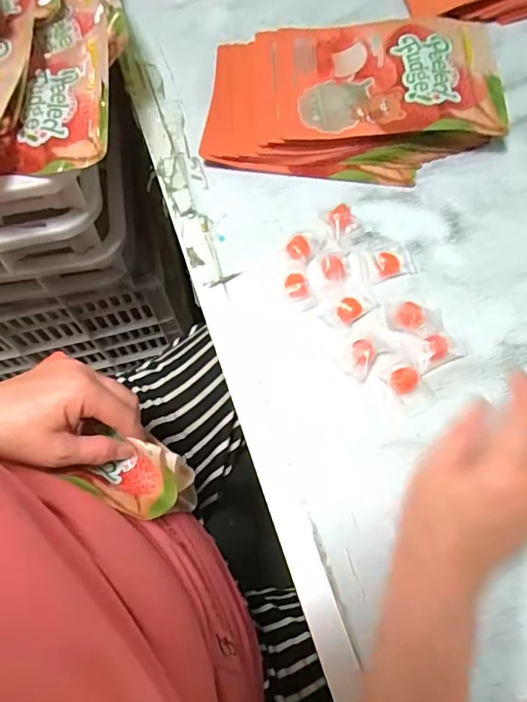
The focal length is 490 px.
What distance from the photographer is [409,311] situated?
16.67 inches

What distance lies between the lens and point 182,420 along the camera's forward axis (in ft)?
1.673

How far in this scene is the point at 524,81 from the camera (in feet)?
1.728

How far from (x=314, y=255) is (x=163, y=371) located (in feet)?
0.676

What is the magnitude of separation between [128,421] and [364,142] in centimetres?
34.7

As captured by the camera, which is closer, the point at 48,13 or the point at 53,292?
the point at 48,13

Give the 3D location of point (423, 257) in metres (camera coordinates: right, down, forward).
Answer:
(0.149, -0.087, 0.457)

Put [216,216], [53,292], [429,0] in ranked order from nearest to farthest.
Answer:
[216,216], [429,0], [53,292]

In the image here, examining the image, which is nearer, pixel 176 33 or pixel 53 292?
pixel 176 33

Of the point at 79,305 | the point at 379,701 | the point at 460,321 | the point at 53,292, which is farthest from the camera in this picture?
the point at 79,305

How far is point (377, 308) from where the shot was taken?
0.438 metres

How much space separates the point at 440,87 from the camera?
0.480m

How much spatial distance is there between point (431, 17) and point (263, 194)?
285 mm

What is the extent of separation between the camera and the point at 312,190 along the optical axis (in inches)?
19.06

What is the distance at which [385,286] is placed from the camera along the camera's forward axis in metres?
0.451

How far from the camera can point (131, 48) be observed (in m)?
0.566

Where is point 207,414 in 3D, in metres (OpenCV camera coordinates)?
(-0.060, 0.068, 0.523)

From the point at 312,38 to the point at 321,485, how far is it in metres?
0.462

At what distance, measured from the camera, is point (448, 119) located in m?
0.465

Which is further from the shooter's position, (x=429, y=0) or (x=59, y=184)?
(x=429, y=0)

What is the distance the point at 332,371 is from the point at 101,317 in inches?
20.40

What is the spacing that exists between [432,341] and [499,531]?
175 millimetres

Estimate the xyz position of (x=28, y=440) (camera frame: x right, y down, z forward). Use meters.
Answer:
(-0.163, 0.062, 0.340)
